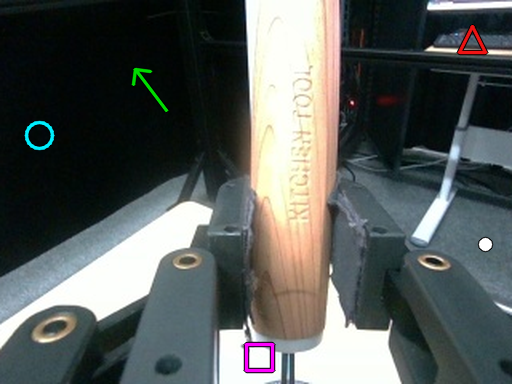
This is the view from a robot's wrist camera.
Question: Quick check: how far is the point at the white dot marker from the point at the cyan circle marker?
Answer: roughly 1.75 metres

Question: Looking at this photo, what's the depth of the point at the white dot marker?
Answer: Estimated at 1.40 metres.

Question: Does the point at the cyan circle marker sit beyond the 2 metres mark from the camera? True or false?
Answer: false

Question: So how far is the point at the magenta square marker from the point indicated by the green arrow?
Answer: Looks like 1.31 metres.

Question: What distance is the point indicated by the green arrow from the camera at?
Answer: 1.41 metres.

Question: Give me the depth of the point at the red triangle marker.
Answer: That's 1.19 metres.

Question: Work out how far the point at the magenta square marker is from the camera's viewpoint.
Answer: It's 0.42 metres away.

